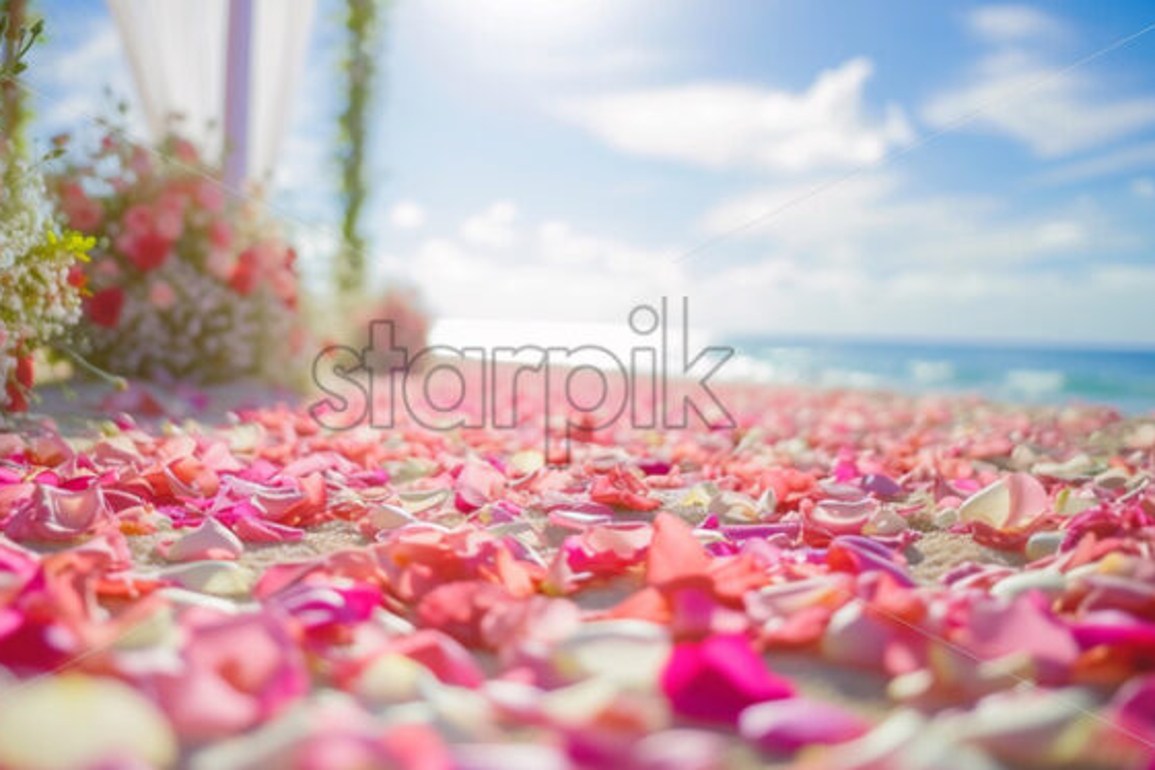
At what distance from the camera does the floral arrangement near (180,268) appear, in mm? 1716 mm
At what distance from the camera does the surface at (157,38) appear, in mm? 2112 mm
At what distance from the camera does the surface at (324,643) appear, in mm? 654 mm
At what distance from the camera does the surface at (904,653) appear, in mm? 625 mm
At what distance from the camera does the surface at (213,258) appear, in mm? 1728 mm
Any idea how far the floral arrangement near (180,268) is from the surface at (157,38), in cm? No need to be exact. 69 cm
